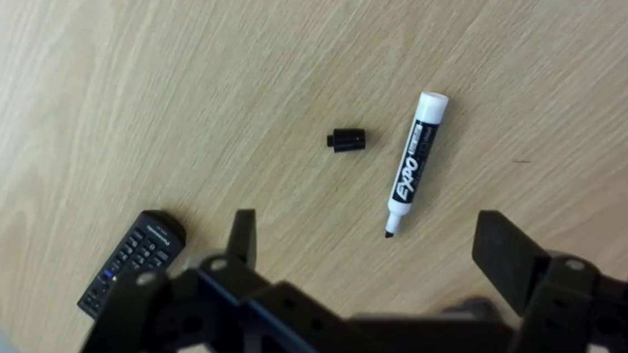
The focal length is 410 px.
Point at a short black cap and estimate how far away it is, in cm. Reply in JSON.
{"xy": [347, 140], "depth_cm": 30.5}
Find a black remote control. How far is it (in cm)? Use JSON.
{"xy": [132, 256], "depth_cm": 39.0}
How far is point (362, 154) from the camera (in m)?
0.319
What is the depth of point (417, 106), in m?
0.289
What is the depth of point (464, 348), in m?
0.086
